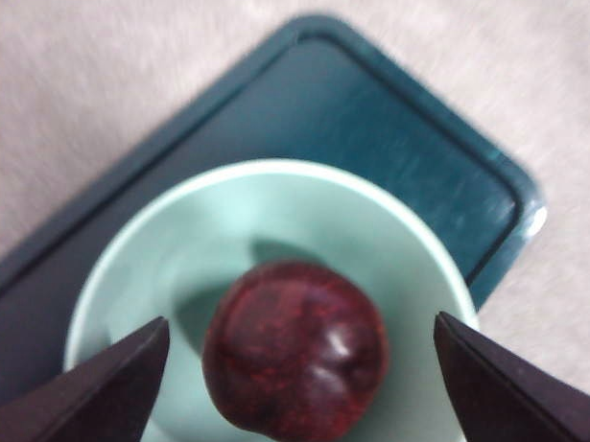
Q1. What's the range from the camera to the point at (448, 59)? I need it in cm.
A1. 24.0 cm.

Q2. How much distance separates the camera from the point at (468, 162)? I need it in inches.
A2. 8.6 in.

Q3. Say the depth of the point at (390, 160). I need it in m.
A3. 0.216 m.

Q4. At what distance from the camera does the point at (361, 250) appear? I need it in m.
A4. 0.174 m.

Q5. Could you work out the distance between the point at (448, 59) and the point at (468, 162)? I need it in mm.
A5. 63 mm.

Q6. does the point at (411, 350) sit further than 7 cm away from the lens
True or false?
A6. True.

